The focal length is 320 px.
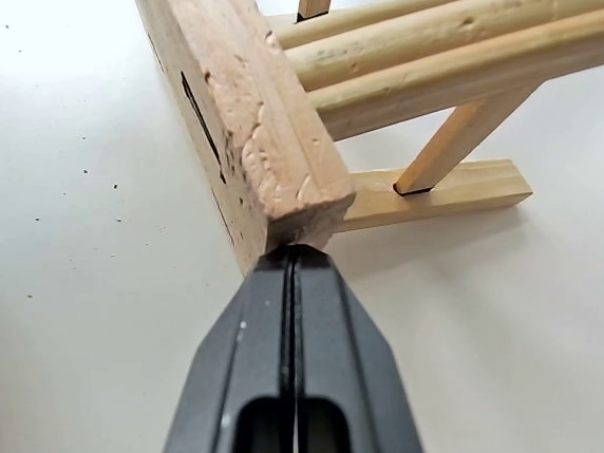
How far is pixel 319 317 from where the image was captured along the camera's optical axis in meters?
0.063

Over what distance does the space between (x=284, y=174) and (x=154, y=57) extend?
0.250 metres

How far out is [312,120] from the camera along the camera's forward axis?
83 mm

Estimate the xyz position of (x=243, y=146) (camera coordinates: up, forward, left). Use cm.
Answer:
(2.0, 7.9, 1.4)

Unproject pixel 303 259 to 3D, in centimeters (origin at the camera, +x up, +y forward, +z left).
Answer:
(-0.8, 7.9, 0.0)

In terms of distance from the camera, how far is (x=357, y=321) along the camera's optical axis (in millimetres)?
64

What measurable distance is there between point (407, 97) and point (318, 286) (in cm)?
5.9

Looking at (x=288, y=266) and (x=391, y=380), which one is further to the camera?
(x=288, y=266)

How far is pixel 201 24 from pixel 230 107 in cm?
2.9

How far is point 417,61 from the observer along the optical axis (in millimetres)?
89

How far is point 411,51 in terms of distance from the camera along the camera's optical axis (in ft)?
0.293

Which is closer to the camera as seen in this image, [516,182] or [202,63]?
[202,63]

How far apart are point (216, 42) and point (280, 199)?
4.9 centimetres

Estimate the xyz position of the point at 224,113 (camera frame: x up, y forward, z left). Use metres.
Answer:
(0.028, 0.082, 0.019)

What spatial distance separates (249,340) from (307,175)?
0.131 feet

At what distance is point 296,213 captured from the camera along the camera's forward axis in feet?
0.248

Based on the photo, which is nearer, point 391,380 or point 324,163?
point 391,380

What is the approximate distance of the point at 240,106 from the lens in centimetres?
8.3

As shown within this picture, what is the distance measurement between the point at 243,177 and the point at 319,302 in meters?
0.037

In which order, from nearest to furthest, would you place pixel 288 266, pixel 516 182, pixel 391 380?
pixel 391 380
pixel 288 266
pixel 516 182

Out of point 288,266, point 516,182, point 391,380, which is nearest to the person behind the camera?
point 391,380

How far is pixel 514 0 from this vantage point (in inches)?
3.52

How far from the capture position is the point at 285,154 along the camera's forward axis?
79 mm
